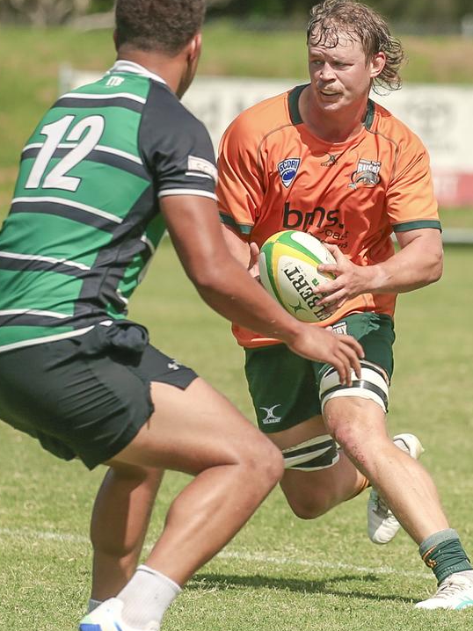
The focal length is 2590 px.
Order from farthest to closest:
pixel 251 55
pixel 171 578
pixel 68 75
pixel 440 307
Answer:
pixel 251 55, pixel 68 75, pixel 440 307, pixel 171 578

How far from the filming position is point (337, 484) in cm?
1220

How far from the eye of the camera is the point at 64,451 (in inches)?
316

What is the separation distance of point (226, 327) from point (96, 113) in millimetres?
21021

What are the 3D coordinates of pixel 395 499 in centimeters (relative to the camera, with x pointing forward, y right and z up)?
(1056, 65, -75)

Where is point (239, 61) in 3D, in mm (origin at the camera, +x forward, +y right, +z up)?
(61792, 74, 6057)

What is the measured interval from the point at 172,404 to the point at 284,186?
4.22 meters

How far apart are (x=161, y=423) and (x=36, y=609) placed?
2.68 m

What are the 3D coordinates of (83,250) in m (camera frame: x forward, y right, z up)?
(7.60, -0.45, 0.19)

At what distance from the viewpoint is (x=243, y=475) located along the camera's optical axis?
25.2ft

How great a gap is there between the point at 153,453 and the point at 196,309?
23870mm

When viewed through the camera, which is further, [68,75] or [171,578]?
[68,75]

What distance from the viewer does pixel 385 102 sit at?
47.0 meters

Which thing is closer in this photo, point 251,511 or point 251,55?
point 251,511

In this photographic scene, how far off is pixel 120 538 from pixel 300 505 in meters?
3.80

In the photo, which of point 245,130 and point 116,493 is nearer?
point 116,493

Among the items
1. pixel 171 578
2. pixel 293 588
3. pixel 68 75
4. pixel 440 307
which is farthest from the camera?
pixel 68 75

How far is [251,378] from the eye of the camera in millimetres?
12248

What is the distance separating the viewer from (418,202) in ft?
37.8

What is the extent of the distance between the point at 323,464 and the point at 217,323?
56.2 ft

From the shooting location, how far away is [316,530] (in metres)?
13.4

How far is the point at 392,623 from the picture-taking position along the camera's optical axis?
990cm

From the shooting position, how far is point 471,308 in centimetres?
3309
